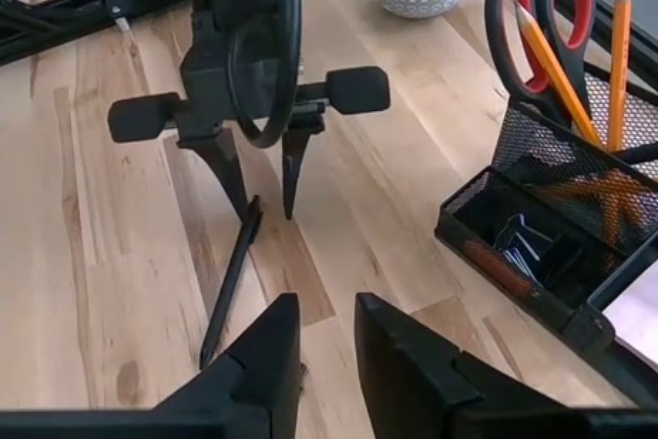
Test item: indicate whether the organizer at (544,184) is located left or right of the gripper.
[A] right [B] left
A

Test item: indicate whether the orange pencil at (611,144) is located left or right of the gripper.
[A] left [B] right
B

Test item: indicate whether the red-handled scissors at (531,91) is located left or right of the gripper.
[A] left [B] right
B

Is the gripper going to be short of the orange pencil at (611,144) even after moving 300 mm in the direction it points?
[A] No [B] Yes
A

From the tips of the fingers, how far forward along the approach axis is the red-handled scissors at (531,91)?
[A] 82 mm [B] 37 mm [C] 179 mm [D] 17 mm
C

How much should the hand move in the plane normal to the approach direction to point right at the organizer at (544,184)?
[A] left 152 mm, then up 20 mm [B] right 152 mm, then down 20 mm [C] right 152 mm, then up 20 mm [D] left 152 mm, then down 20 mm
B

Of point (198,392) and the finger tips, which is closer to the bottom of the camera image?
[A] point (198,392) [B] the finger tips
A

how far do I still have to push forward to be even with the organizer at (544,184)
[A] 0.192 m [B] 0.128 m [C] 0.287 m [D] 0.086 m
A

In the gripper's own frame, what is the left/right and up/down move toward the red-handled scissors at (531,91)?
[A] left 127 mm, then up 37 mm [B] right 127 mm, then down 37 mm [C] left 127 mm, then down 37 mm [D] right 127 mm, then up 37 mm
D

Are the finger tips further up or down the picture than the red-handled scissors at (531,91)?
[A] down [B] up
A

